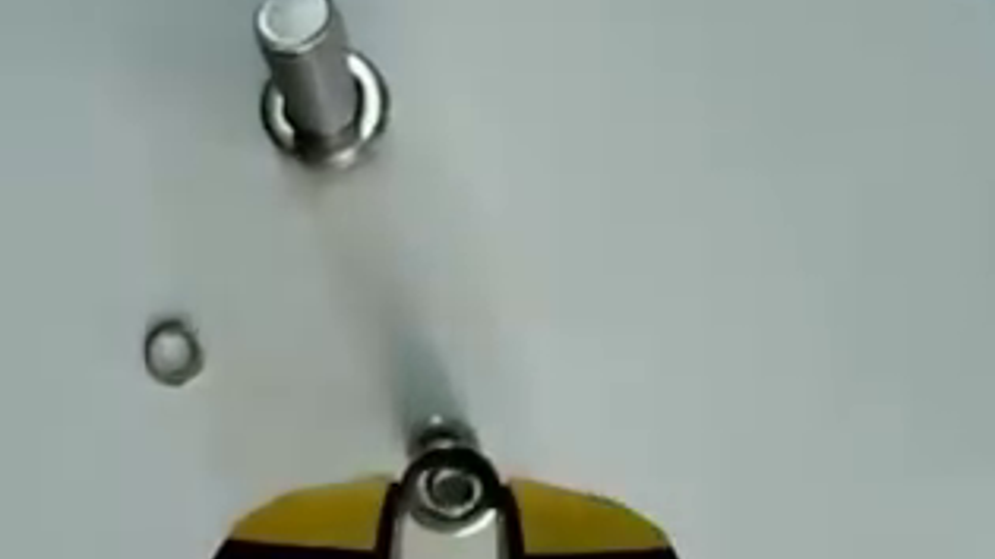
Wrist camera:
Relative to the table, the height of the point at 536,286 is 0.00 metres.
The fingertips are 0.05 metres off the table.
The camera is 0.19 metres above the table.
